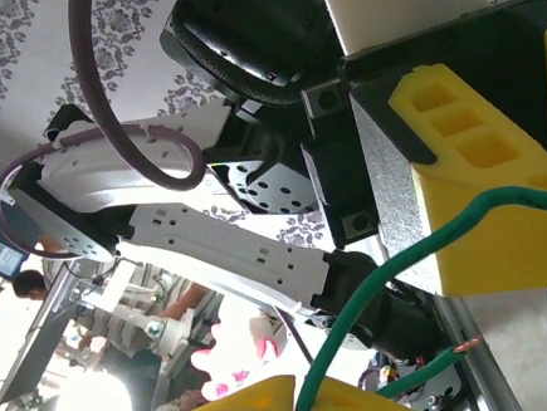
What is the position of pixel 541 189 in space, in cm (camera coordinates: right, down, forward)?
(5.3, -0.3, 9.5)

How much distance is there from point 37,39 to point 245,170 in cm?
54.9

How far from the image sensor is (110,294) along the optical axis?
0.964 meters

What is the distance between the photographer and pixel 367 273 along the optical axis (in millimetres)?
490

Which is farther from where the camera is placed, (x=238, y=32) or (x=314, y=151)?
(x=238, y=32)

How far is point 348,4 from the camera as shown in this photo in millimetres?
153

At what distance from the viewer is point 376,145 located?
12.2 cm

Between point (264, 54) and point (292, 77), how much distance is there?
0.052 feet

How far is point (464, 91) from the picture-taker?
12.0 centimetres

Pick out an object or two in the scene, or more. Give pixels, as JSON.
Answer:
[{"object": "green cable", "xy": [342, 326]}]

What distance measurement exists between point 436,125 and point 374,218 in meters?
0.067

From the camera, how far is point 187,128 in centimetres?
33.4

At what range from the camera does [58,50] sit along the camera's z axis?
27.57 inches

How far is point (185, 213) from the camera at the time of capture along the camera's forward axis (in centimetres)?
48.4

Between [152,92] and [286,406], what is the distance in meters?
0.704

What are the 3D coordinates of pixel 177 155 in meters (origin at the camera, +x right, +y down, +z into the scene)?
(-0.061, -0.032, 0.323)

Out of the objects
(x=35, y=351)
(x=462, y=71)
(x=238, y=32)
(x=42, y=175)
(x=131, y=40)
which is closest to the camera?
(x=462, y=71)

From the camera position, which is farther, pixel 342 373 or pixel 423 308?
pixel 342 373
